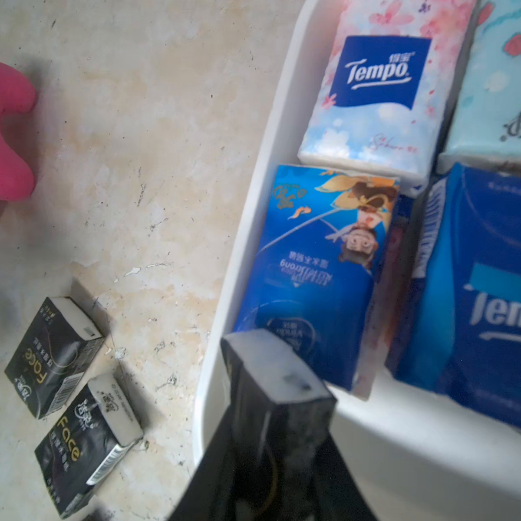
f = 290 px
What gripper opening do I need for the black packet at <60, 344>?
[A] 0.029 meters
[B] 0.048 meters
B
